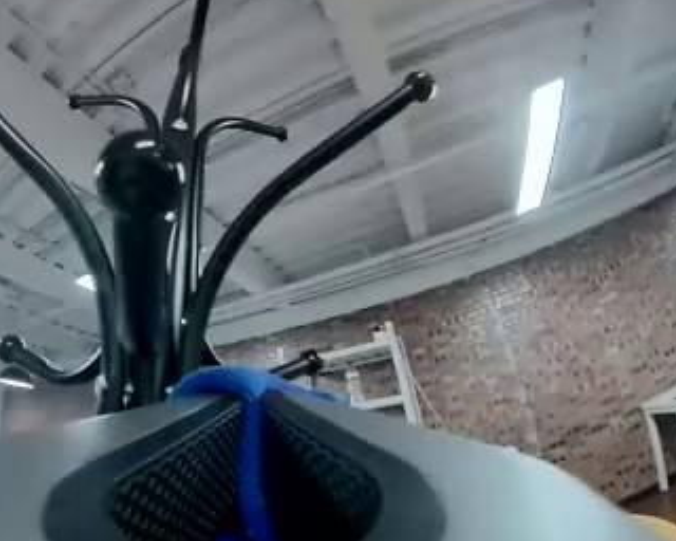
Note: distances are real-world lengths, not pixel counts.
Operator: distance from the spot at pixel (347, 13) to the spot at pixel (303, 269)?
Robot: 2.80 meters
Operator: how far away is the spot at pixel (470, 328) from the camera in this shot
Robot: 2.97 meters
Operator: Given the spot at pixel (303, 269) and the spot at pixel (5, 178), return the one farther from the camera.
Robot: the spot at pixel (303, 269)
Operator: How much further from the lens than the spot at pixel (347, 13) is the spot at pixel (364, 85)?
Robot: 0.39 meters
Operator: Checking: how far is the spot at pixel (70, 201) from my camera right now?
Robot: 0.13 meters
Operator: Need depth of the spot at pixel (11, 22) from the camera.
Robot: 0.74 meters
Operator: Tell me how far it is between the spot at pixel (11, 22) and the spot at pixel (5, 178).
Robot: 1.29 meters
